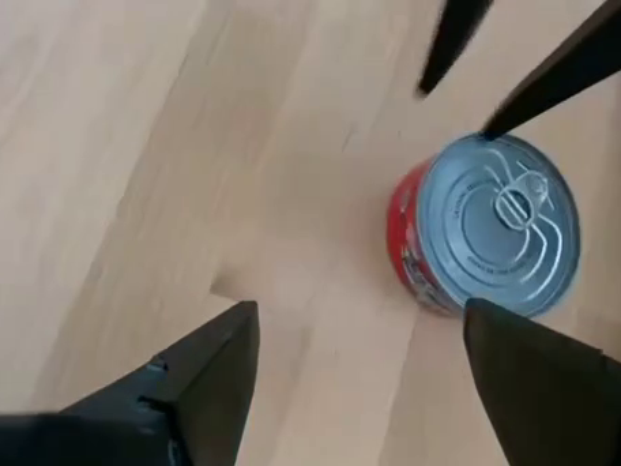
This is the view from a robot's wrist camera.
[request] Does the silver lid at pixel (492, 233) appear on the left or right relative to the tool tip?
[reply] Right, judging by the image.
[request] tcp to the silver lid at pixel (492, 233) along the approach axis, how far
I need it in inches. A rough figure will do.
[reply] Estimated 3 inches.
